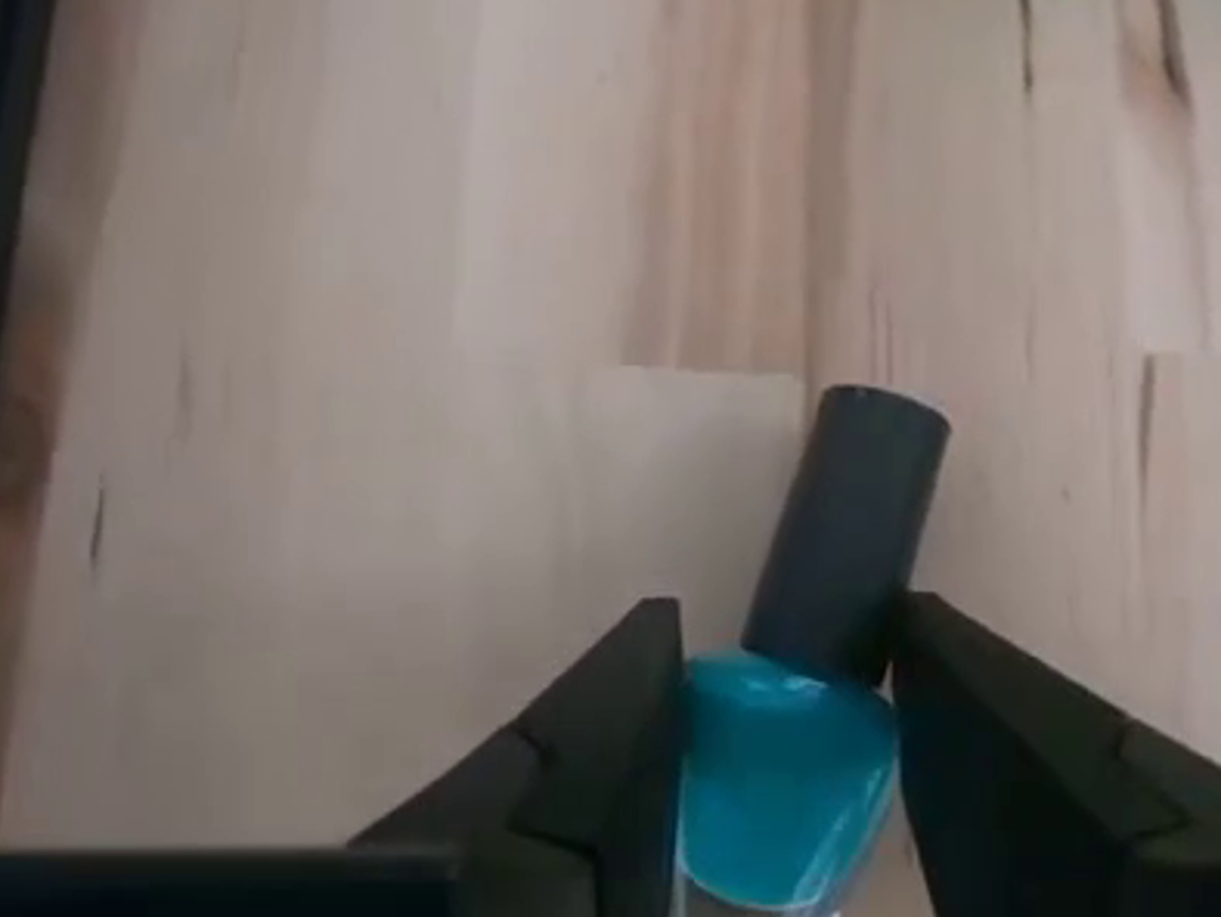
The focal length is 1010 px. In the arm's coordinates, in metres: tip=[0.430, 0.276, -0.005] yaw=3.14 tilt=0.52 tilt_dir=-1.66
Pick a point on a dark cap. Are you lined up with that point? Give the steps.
Dark cap: pixel (844, 525)
Going straight down, the gripper lands at: (793, 630)
Gap right in the image ~ 0.003 m
Gap up in the image ~ 0.010 m
Image right, in the arm's axes = (cos(yaw), sin(yaw)) = (cos(3.14), sin(3.14)) = (-1.000, 0.002)
Image up, in the arm's axes = (-sin(yaw), cos(yaw)) = (-0.002, -1.000)
Move = gap right * image right + gap up * image up = 0.003 * (-1.000, 0.002) + 0.010 * (-0.002, -1.000) = (-0.003, -0.010) m
New position = tip + move = (0.430, 0.276) + (-0.003, -0.010) = (0.427, 0.266) m
Length of the move = sqrt((-0.003)**2 + (-0.010)**2) = 0.010 m
Lined up (within 0.02 m)? 0.010 < 0.02, so yes
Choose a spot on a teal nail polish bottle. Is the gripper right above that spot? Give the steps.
Teal nail polish bottle: pixel (788, 788)
Going straight down, the gripper lands at: (793, 630)
Gap right in the image ~ -0.003 m
Gap up in the image ~ -0.014 m
Image right, in the arm's axes = (cos(yaw), sin(yaw)) = (cos(3.14), sin(3.14)) = (-1.000, 0.002)
Image up, in the arm's axes = (-sin(yaw), cos(yaw)) = (-0.002, -1.000)
Move = gap right * image right + gap up * image up = -0.003 * (-1.000, 0.002) + (-0.014) * (-0.002, -1.000) = (0.003, 0.014) m
New position = tip + move = (0.430, 0.276) + (0.003, 0.014) = (0.433, 0.290) m
Length of the move = sqrt(0.003**2 + 0.014**2) = 0.014 m
Lined up (within 0.02 m)? 0.014 < 0.02, so yes
